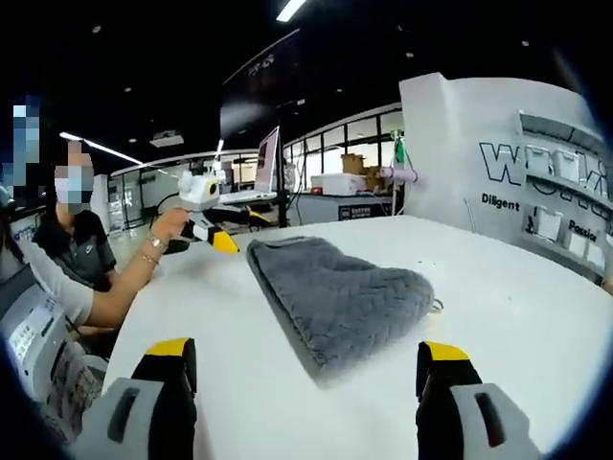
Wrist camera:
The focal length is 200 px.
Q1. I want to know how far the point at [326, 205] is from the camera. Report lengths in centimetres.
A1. The point at [326, 205] sits about 239 centimetres away.

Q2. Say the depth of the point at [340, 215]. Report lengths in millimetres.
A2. Roughly 2333 millimetres from the viewpoint.

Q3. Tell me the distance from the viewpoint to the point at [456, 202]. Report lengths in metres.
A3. Estimated at 2.14 metres.

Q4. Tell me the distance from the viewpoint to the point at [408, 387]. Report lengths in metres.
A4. It's about 0.14 metres away.

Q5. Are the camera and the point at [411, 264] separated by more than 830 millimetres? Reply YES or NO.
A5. NO

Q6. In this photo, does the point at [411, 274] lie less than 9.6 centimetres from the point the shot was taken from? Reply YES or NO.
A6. NO

